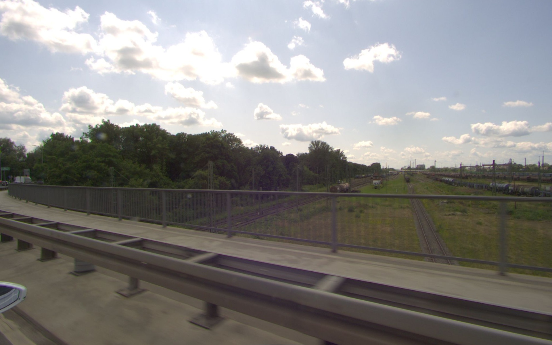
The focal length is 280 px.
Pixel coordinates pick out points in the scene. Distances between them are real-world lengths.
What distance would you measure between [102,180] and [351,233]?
161 ft

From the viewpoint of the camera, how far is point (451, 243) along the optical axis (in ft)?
126

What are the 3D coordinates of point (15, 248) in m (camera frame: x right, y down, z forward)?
(-5.27, 1.38, 5.70)

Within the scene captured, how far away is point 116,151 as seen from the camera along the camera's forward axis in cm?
6530

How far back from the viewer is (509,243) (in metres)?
37.5

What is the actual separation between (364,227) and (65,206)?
44.9 metres

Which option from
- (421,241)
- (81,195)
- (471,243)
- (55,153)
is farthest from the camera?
(55,153)

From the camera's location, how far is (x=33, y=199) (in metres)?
15.1

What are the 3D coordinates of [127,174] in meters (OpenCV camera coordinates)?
(-32.74, -0.63, 62.02)

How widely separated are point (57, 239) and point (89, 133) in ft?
283

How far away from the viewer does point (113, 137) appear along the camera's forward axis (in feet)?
251

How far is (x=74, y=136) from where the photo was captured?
64802mm

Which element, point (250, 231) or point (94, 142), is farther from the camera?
point (94, 142)

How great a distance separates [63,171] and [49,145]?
53.1 ft

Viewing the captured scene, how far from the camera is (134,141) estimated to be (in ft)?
255

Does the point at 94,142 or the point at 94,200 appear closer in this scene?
the point at 94,200

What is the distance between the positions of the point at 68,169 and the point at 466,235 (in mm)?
68929

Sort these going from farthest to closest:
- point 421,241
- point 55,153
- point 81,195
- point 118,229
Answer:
point 55,153, point 421,241, point 81,195, point 118,229

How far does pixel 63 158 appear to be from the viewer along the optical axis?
56.4m

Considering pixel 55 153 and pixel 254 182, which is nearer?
pixel 55 153

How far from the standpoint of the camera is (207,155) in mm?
79513

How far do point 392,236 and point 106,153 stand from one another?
198ft

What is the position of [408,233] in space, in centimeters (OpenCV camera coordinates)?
(2060, 841, 4395)
